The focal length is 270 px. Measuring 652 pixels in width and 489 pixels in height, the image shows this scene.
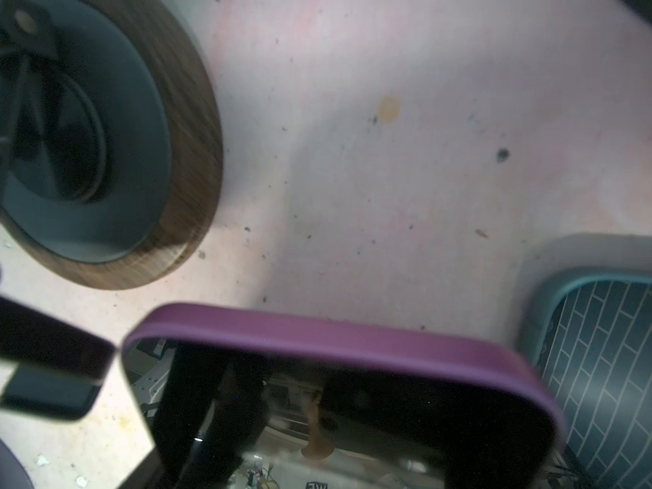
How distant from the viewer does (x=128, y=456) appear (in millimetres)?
119

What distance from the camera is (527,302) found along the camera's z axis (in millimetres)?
85

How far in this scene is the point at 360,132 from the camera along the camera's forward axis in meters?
0.081

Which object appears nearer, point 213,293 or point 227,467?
point 227,467

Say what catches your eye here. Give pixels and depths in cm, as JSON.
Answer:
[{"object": "teal-cased phone", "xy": [623, 359], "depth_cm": 7.8}]

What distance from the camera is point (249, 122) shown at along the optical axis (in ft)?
0.273

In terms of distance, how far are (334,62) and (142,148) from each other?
5.9 cm

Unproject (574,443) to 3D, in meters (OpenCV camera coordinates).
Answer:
(0.074, 0.056, 0.085)

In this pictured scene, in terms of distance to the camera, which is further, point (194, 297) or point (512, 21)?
point (194, 297)

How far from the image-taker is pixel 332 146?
8.2 centimetres

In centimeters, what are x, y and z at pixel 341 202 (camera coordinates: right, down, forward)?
(0.4, -1.2, 8.5)

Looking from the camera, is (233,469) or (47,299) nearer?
(233,469)

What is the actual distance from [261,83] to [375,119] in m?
0.034

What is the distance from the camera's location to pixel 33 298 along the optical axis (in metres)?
0.106

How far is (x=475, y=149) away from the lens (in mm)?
78

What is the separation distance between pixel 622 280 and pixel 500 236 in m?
0.027

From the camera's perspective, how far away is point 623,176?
0.250 feet

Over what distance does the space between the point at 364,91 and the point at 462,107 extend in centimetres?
2.6
